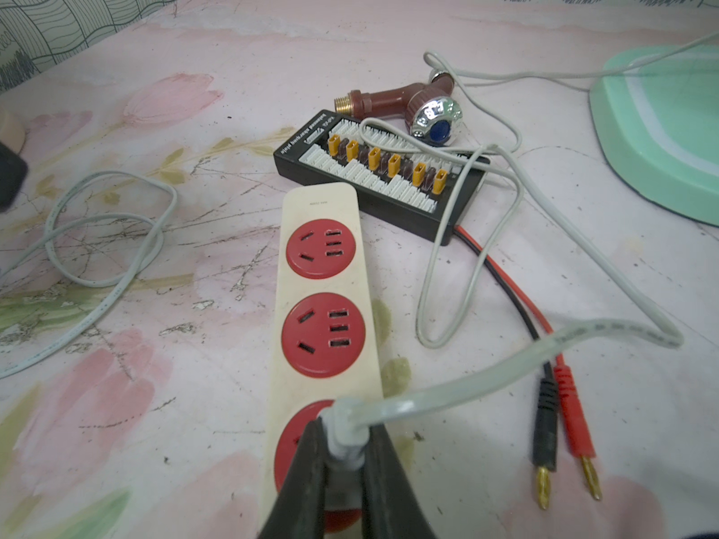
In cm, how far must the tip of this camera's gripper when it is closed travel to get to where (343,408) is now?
2.1

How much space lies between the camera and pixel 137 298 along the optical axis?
181 mm

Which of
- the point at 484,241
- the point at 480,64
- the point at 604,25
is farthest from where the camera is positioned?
the point at 604,25

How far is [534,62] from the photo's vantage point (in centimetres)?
31.9

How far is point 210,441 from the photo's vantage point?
0.450ft

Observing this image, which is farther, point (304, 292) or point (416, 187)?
point (416, 187)

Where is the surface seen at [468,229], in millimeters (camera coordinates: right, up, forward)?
(70, 24, 201)

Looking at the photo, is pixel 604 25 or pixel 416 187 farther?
pixel 604 25

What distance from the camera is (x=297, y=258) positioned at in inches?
6.07

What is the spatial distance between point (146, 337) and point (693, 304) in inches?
11.57

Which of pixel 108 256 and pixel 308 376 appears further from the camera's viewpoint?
pixel 108 256

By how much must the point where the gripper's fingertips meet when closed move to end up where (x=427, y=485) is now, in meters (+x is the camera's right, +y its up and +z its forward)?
(0.033, -0.033, 0.031)

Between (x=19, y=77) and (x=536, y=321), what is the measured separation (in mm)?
690

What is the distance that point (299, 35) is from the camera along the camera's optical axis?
396 mm

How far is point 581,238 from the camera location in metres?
0.186

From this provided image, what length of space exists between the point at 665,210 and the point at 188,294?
303 mm

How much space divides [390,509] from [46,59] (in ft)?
2.262

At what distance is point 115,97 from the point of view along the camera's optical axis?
1.086ft

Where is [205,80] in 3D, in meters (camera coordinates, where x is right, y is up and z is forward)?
(-0.182, 0.208, 0.340)

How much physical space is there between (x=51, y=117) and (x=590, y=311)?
523 millimetres

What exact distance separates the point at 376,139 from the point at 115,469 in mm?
236

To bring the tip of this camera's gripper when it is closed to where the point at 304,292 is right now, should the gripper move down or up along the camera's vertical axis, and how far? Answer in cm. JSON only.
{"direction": "up", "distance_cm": 3.9}

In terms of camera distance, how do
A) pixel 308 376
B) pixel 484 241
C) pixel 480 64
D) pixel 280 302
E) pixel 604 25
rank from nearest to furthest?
pixel 308 376
pixel 280 302
pixel 484 241
pixel 480 64
pixel 604 25

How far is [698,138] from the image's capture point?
0.206 m

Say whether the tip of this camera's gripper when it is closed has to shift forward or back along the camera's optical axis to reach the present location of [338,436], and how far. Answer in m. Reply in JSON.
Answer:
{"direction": "back", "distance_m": 0.019}

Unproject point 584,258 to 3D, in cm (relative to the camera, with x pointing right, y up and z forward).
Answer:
(13.1, 0.6, 18.6)

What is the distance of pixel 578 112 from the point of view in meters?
0.267
